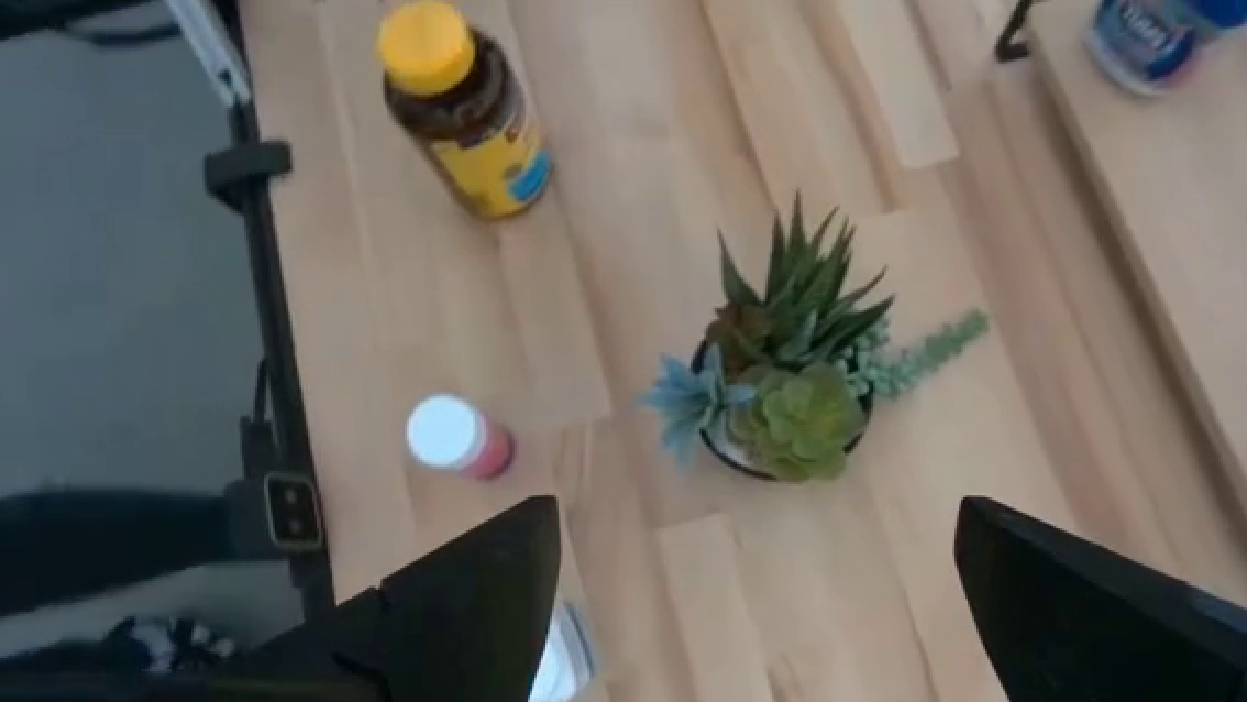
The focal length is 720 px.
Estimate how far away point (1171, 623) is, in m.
0.067
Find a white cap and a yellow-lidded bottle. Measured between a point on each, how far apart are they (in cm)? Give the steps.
White cap: at (447, 425), depth: about 38.2 cm
Yellow-lidded bottle: at (456, 102), depth: about 38.7 cm
Difference in the image plane: about 17.6 cm
Depth difference = 38.7 - 38.2 = 0.5 cm
Total distance = sqrt(difference in the image plane^2 + depth difference^2) = sqrt(17.6^2 + 0.5^2) = 17.6 cm
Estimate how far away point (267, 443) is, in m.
0.438
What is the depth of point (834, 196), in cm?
48.4
